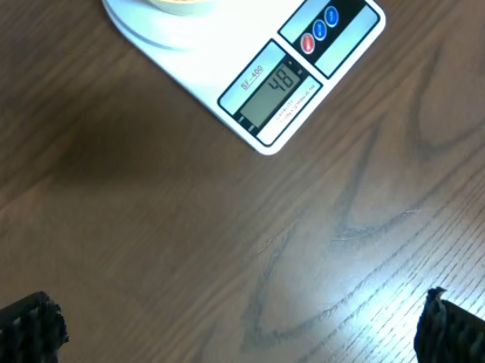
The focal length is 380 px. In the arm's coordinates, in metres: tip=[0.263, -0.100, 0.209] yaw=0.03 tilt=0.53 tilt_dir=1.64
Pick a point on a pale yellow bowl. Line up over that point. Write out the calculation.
Pale yellow bowl: pixel (198, 6)
Where the gripper would land: (246, 248)
Offset right in the image ≈ -0.033 m
Offset up in the image ≈ 0.164 m
Image right, in the arm's axes = (cos(yaw), sin(yaw)) = (cos(0.03), sin(0.03)) = (1.000, 0.030)
Image up, in the arm's axes = (-sin(yaw), cos(yaw)) = (-0.030, 1.000)
Move = offset right × image right + offset up × image up = -0.033 × (1.000, 0.030) + 0.164 × (-0.030, 1.000) = (-0.038, 0.163) m
New position = tip + move = (0.263, -0.100) + (-0.038, 0.163) = (0.225, 0.063) m
Length of the move = √((-0.038)² + 0.163²) = 0.167 m
Lined up already (within 0.02 m)? 0.167 ≥ 0.02, so no
